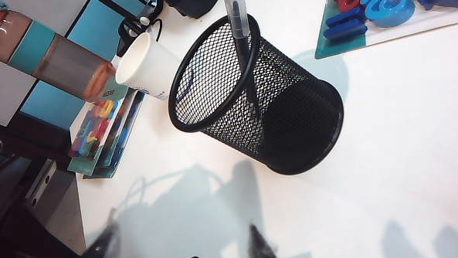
Question: Scanning the gripper right-to-left across the camera view, does it line up with the cup after or before crossing where it is now?
Answer: after

Question: Does the cup come before or after the image centre in a left-to-right scan?
Answer: before

